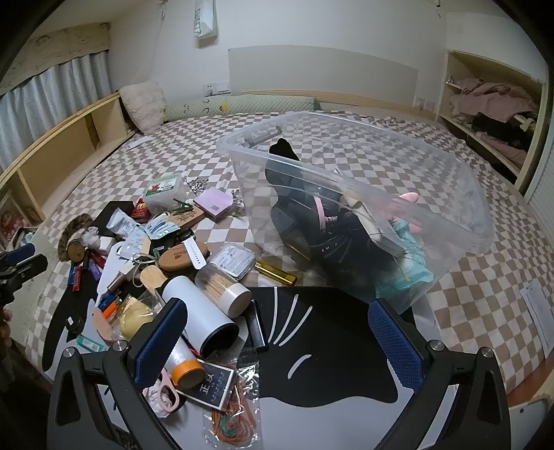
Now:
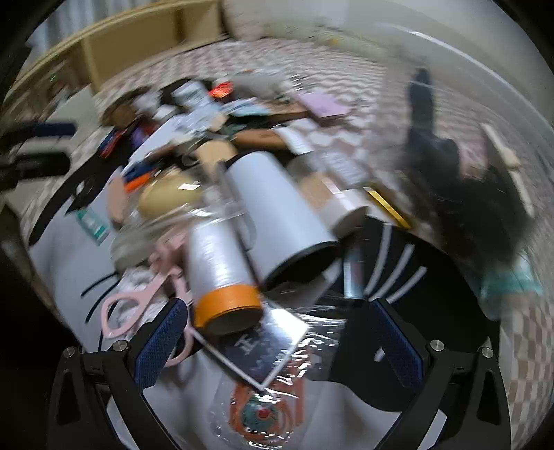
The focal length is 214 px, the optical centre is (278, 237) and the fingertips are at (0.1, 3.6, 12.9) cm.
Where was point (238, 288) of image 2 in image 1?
[187, 361]
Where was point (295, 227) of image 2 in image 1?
[205, 321]
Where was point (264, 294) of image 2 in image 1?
[203, 361]
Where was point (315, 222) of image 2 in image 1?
[217, 312]
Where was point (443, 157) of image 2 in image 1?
[308, 216]
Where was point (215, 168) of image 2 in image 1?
[155, 293]
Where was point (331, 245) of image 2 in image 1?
[228, 325]
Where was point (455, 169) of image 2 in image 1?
[317, 224]
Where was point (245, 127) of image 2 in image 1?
[164, 248]
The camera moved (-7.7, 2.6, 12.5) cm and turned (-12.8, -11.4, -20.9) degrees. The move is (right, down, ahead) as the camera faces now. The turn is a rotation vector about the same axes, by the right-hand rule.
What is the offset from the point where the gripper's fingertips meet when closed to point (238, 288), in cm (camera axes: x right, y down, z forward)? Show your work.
Match in image 1: (187, 361)
Lens distortion: too large to triangulate
Estimated depth ≈ 12.0 cm
Right of the camera = (x − centre x) × depth / focal length = (238 − 278) × 12.0 / 214 = -2.2 cm
Down from the camera = (y − centre y) × depth / focal length = (288 − 237) × 12.0 / 214 = 2.9 cm
Offset = (right, down, depth) − fingertips = (-2.2, 2.9, 12.0) − (0.1, 3.6, 12.9) = (-2.3, -0.7, -0.9) cm
Would the fingertips close on that exact spot? maybe
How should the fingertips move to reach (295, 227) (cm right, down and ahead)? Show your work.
Match in image 1: (205, 321)
Lens distortion: too large to triangulate
Estimated depth ≈ 14.6 cm
Right of the camera = (x − centre x) × depth / focal length = (295 − 278) × 14.6 / 214 = 1.2 cm
Down from the camera = (y − centre y) × depth / focal length = (227 − 237) × 14.6 / 214 = -0.7 cm
Offset = (right, down, depth) − fingertips = (1.2, -0.7, 14.6) − (0.1, 3.6, 12.9) = (1.1, -4.3, 1.7) cm
Would the fingertips close on that exact spot? no
